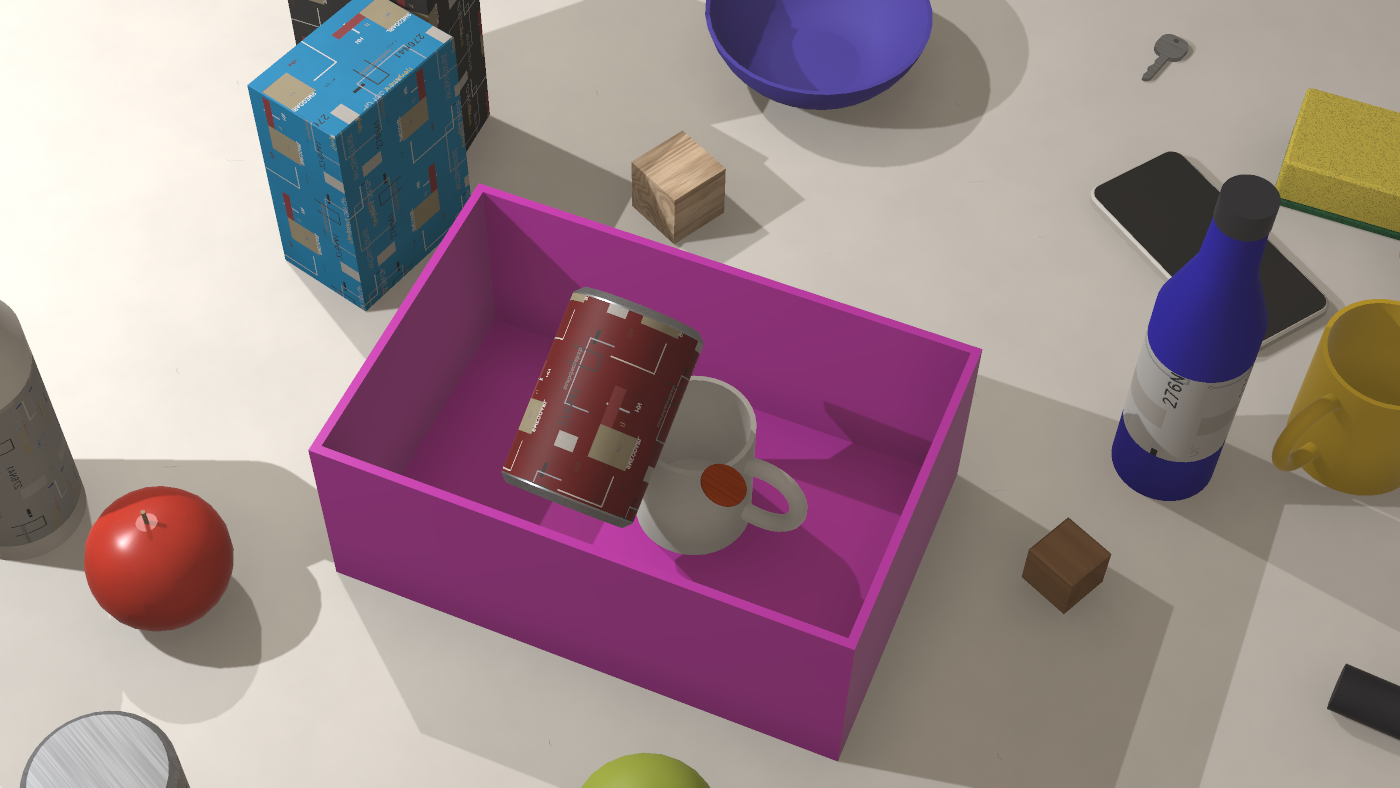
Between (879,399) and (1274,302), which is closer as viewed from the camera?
(879,399)

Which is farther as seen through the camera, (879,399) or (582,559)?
(879,399)

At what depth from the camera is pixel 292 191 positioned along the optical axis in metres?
1.263

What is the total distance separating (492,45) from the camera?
1.448 m

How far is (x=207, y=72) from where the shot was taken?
1428 millimetres

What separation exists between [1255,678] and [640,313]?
15.56 inches

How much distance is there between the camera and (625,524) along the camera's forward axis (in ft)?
3.653

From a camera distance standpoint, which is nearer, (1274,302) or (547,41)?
(1274,302)

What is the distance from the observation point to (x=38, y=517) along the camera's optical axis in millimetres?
1179

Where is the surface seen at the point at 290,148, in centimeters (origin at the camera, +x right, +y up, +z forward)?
(-23.5, 14.1, 122.7)

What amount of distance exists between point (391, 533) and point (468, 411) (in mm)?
143

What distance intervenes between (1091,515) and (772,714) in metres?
0.237

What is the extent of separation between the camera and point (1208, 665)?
1175mm

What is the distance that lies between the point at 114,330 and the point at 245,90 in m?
0.209

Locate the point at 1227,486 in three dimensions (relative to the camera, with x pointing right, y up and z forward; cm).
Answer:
(30.7, -5.4, 124.5)

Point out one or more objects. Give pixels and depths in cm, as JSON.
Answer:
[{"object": "mug", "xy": [1341, 417], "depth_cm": 120.0}, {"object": "bottle", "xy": [1199, 351], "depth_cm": 112.7}]

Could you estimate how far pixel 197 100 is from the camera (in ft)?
4.637

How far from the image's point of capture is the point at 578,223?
119.8 centimetres
